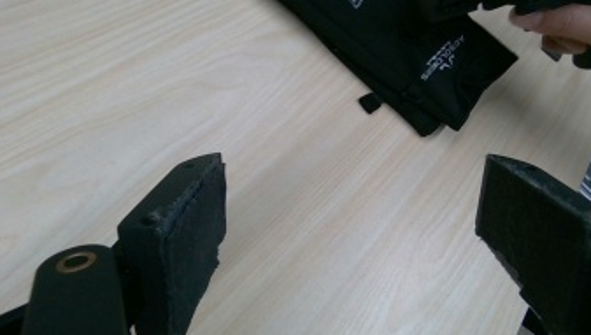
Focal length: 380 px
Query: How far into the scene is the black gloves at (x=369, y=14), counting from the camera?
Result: approximately 286 millimeters
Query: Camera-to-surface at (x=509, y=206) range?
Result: approximately 86 millimeters
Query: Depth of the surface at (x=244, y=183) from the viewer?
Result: approximately 223 millimeters
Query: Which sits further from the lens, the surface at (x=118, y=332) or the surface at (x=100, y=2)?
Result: the surface at (x=100, y=2)
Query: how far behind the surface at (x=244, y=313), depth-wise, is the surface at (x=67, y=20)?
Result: approximately 36 millimeters
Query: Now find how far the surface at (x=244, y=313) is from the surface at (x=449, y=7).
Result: approximately 226 millimeters
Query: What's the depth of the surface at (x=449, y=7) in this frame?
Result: approximately 243 millimeters
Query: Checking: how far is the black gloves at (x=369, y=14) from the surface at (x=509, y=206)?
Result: approximately 237 millimeters
